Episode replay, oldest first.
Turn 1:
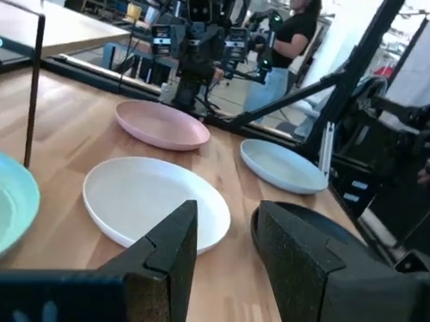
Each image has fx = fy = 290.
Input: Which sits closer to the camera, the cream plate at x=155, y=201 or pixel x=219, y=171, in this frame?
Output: cream plate at x=155, y=201
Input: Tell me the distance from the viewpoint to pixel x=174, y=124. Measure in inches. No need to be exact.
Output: 26
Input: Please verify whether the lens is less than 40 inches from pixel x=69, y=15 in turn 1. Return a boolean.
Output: True
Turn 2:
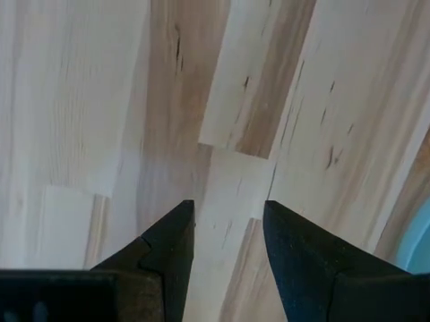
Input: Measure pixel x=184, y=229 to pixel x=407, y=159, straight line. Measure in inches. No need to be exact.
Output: 7
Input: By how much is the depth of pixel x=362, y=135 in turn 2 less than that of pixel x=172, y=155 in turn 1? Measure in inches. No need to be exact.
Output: 14
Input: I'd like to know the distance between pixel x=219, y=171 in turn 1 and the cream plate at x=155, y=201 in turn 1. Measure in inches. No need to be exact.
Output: 7
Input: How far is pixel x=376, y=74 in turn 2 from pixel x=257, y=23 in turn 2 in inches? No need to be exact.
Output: 3
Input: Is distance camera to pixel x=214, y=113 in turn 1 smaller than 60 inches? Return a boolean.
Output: True
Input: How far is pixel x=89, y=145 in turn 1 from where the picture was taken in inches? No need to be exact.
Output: 18
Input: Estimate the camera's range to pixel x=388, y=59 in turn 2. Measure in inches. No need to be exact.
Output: 7
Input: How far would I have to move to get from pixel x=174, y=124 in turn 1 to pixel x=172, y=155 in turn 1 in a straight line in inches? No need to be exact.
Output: 6
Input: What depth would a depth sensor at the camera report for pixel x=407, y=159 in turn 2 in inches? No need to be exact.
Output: 7
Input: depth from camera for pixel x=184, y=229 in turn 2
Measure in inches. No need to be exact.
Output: 3
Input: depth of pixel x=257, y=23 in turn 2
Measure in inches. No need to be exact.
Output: 6
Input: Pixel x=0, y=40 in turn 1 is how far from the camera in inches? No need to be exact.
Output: 11
